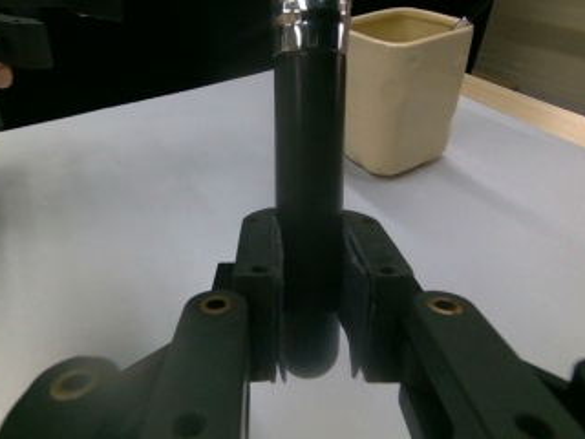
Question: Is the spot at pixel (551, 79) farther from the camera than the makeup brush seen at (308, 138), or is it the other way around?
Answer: the spot at pixel (551, 79)

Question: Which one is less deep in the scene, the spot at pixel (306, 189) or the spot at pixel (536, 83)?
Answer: the spot at pixel (306, 189)

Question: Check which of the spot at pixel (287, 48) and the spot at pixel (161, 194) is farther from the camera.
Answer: the spot at pixel (161, 194)

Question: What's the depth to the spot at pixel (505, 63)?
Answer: 146.9cm

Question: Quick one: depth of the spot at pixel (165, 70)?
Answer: 73.5cm

